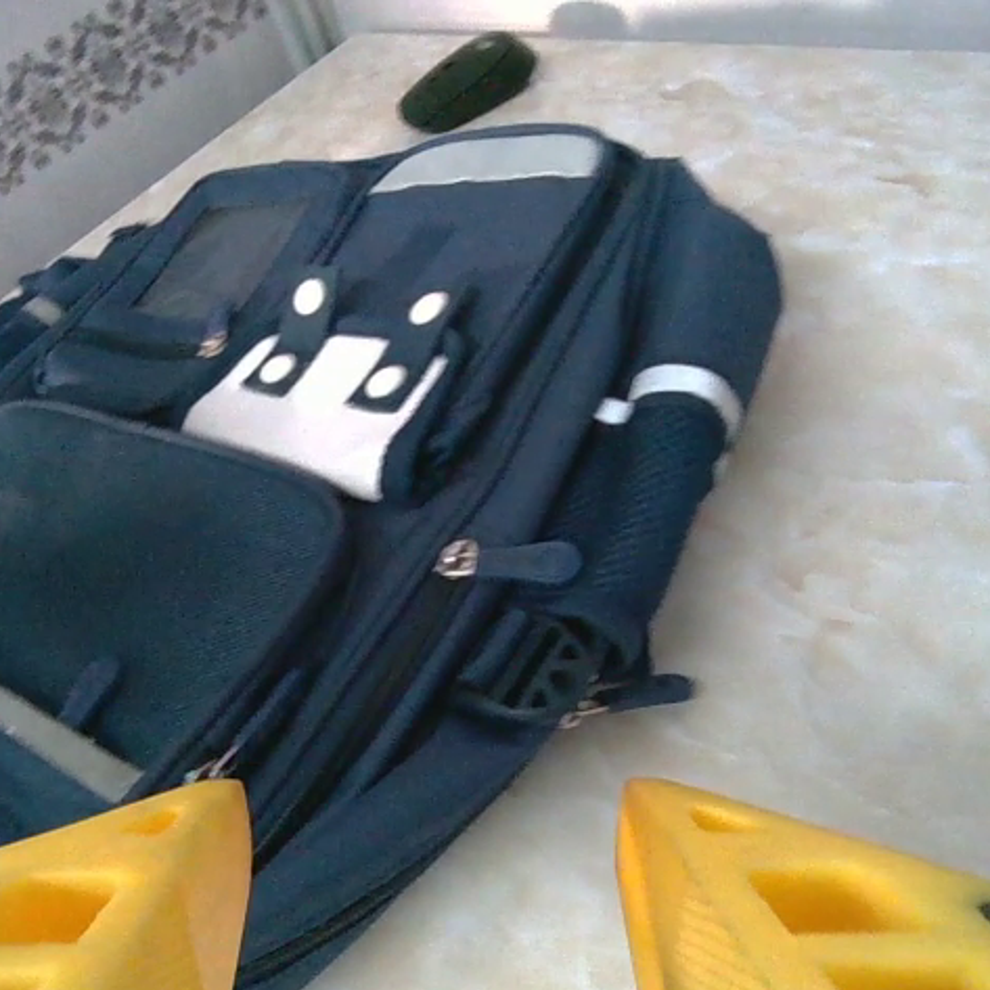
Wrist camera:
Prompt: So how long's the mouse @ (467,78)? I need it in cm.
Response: 9 cm

